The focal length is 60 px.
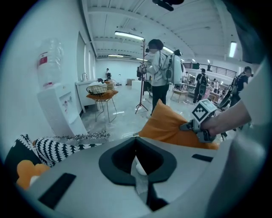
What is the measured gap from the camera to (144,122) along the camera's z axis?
1.335 metres

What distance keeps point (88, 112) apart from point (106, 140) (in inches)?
64.84

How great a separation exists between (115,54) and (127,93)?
383.9 cm

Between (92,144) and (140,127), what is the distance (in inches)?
38.48

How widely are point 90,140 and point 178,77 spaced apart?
1.183 m

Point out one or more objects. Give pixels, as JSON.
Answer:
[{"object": "held pillow", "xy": [165, 126]}]

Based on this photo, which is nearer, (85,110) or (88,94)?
(88,94)

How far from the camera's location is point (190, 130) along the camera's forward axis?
0.788ft

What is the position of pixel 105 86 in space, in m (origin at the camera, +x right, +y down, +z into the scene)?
(-0.517, -0.364, 1.028)

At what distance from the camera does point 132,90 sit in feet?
13.797

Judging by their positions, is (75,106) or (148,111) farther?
(148,111)

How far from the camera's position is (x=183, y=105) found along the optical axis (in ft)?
7.412

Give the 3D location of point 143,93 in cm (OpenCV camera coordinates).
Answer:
(47.6, -73.7, 338.1)

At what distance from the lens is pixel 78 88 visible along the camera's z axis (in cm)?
119.4

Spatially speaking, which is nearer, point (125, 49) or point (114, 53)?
point (125, 49)

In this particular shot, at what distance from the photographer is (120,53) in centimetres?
423.3

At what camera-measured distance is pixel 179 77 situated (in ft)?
2.574

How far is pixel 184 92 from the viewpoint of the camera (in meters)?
2.480
